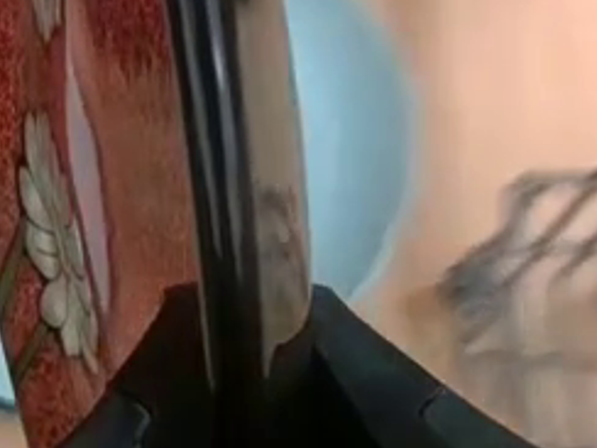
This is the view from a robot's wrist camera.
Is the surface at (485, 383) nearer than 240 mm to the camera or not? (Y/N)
N
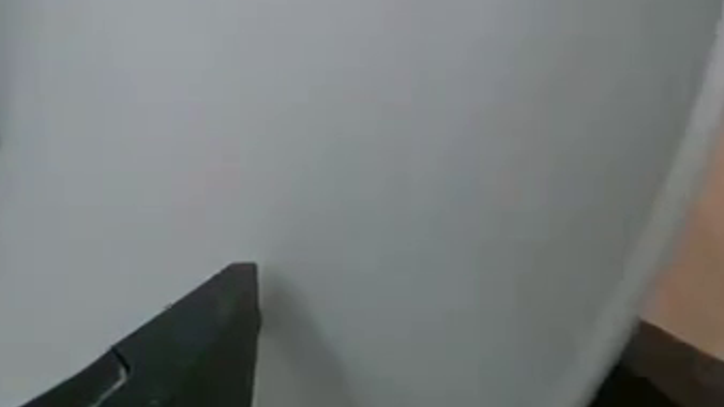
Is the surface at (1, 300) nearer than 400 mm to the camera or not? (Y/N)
Y
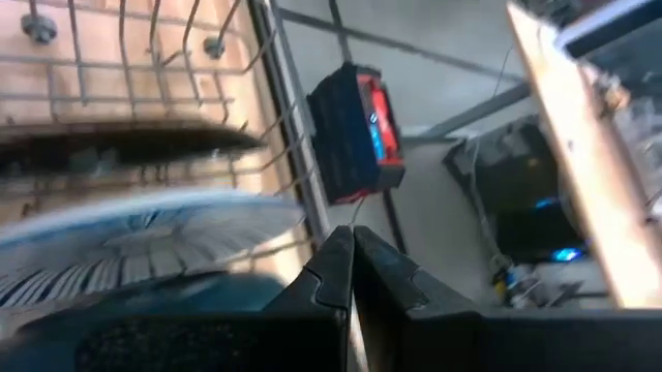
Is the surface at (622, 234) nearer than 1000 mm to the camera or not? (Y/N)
N
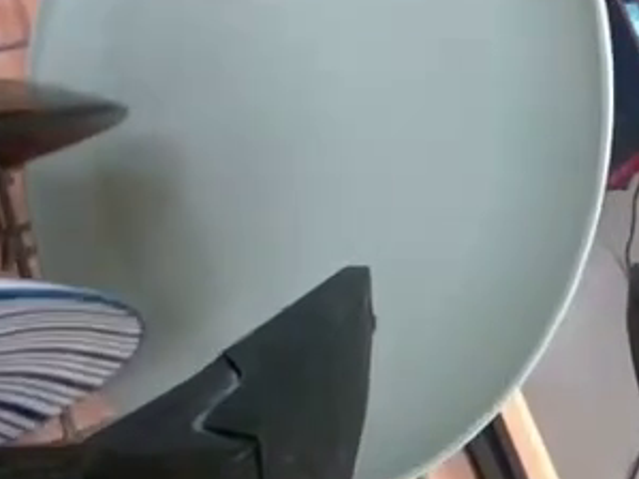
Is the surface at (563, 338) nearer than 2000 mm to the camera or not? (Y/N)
Y
